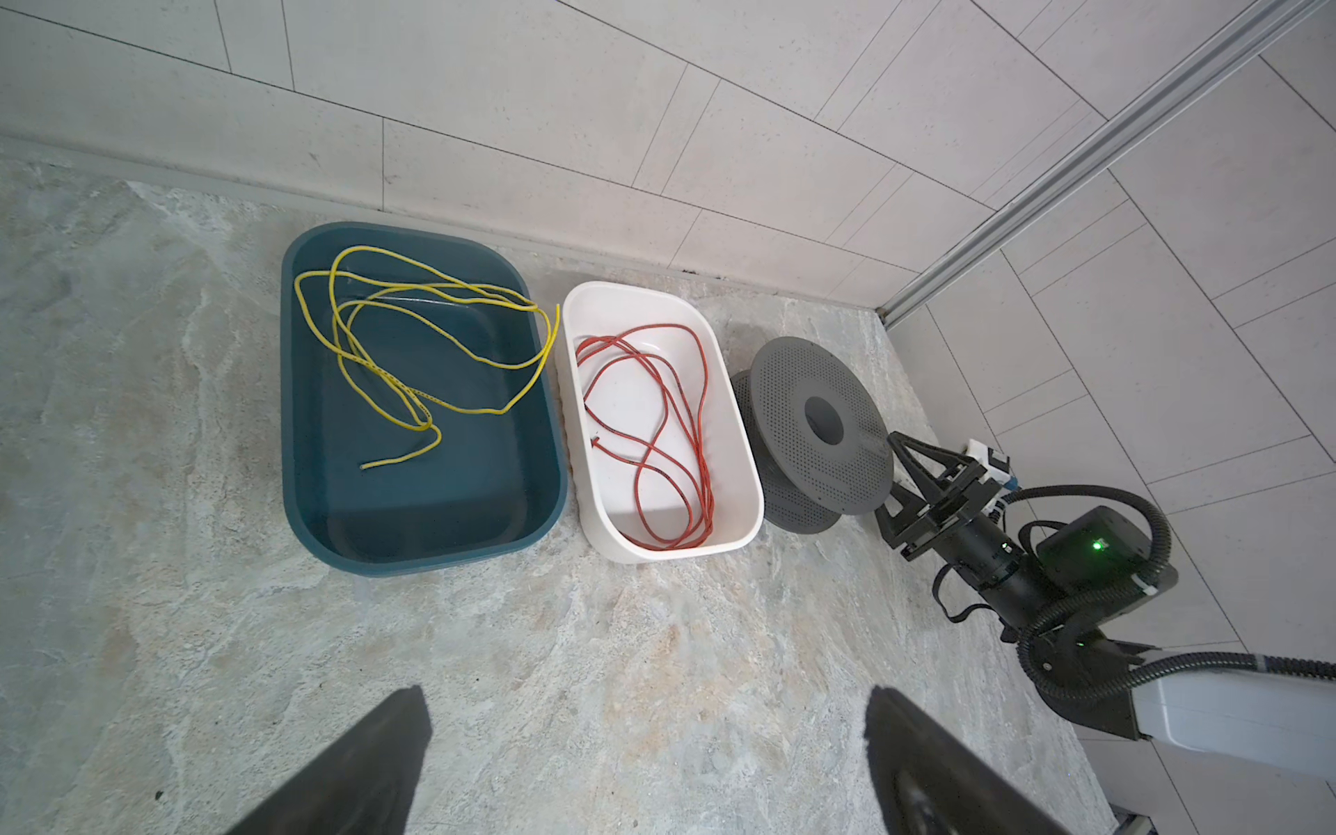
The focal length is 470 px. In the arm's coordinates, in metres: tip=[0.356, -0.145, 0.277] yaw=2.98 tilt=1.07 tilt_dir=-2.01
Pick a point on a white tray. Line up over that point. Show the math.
White tray: pixel (672, 554)
Spot straight below the gripper: (453, 737)
Gap right in the image ≈ 0.130 m
Gap up in the image ≈ 0.111 m
Image right, in the arm's axes = (cos(yaw), sin(yaw)) = (cos(2.98), sin(2.98)) = (-0.987, 0.161)
Image up, in the arm's axes = (-sin(yaw), cos(yaw)) = (-0.161, -0.987)
Move = gap right * image right + gap up * image up = 0.130 * (-0.987, 0.161) + 0.111 * (-0.161, -0.987) = (-0.146, -0.089) m
Goal = tip + move = (0.356, -0.145) + (-0.146, -0.089) = (0.210, -0.234) m
Distance to move = sqrt((-0.146)^2 + (-0.089)^2) = 0.171 m
Lined up before the move (within 0.02 m)? 0.171 >= 0.02, so no
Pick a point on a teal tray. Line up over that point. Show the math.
Teal tray: pixel (303, 463)
Spot straight below the gripper: (453, 737)
Gap right in the image ≈ -0.119 m
Gap up in the image ≈ 0.134 m
Image right, in the arm's axes = (cos(yaw), sin(yaw)) = (cos(2.98), sin(2.98)) = (-0.987, 0.161)
Image up, in the arm's axes = (-sin(yaw), cos(yaw)) = (-0.161, -0.987)
Move = gap right * image right + gap up * image up = -0.119 * (-0.987, 0.161) + 0.134 * (-0.161, -0.987) = (0.096, -0.151) m
Goal = tip + move = (0.356, -0.145) + (0.096, -0.151) = (0.452, -0.296) m
Distance to move = sqrt(0.096^2 + (-0.151)^2) = 0.179 m
Lined up before the move (within 0.02 m)? 0.179 >= 0.02, so no
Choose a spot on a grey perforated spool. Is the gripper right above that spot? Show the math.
Grey perforated spool: pixel (795, 404)
Spot straight below the gripper: (453, 737)
Gap right in the image ≈ 0.271 m
Gap up in the image ≈ 0.274 m
Image right, in the arm's axes = (cos(yaw), sin(yaw)) = (cos(2.98), sin(2.98)) = (-0.987, 0.161)
Image up, in the arm's axes = (-sin(yaw), cos(yaw)) = (-0.161, -0.987)
Move = gap right * image right + gap up * image up = 0.271 * (-0.987, 0.161) + 0.274 * (-0.161, -0.987) = (-0.312, -0.227) m
Goal = tip + move = (0.356, -0.145) + (-0.312, -0.227) = (0.044, -0.372) m
Distance to move = sqrt((-0.312)^2 + (-0.227)^2) = 0.386 m
Lined up (within 0.02 m)? 0.386 >= 0.02, so no
